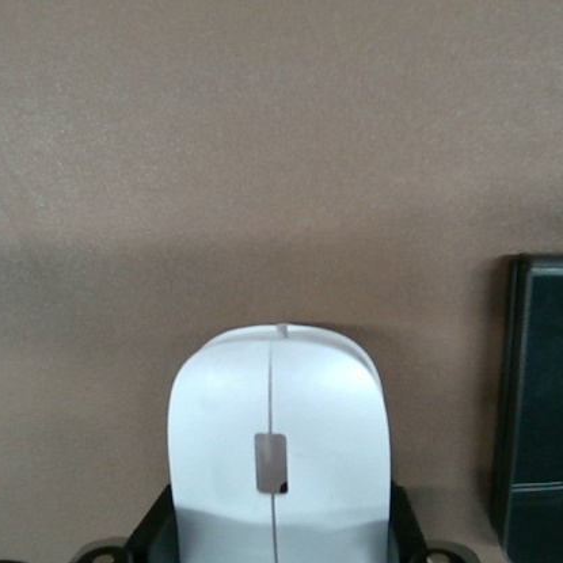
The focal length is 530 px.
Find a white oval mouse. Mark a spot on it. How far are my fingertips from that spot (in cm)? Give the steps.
Where the fingertips would meet: pixel (284, 530), depth ≈ 16.4 cm
White oval mouse: pixel (281, 467), depth ≈ 13.8 cm
Ahead = object depth − fingertip depth = 13.8 − 16.4 = -2.6 cm
Right of the fingertips ≈ 0.1 cm
Down from the fingertips ≈ -2.7 cm
Total distance = √(ahead² + right² + down²) = √((-2.6)² + 0.1² + (-2.7)²) = 3.7 cm
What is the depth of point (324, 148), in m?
0.132
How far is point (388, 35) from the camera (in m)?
0.125
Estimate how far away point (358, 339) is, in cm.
14.1
